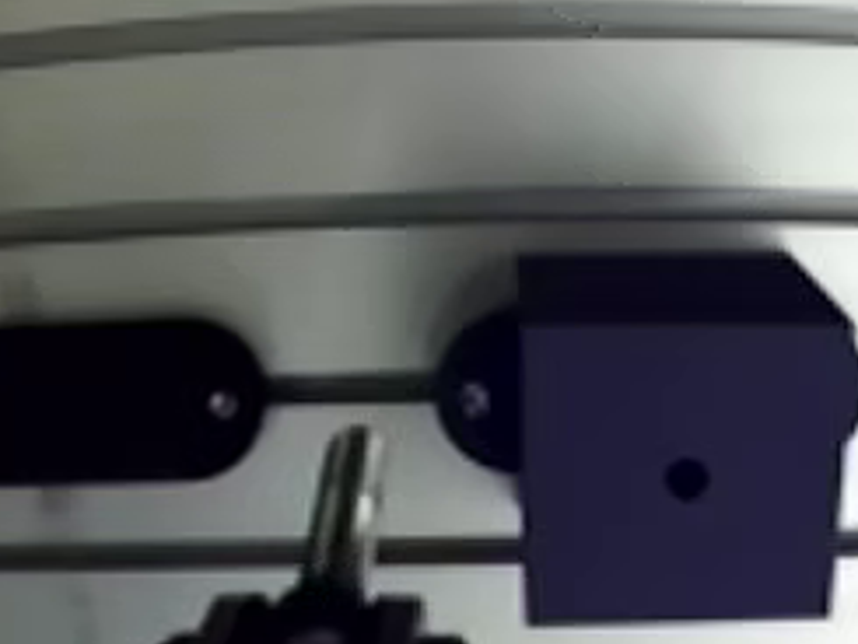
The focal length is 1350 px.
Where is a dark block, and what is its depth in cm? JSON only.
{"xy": [691, 358], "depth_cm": 29.5}
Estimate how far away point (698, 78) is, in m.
0.336
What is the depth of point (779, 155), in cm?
34.5
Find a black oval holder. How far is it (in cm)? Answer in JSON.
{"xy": [64, 404], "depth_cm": 34.7}
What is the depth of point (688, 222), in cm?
35.3
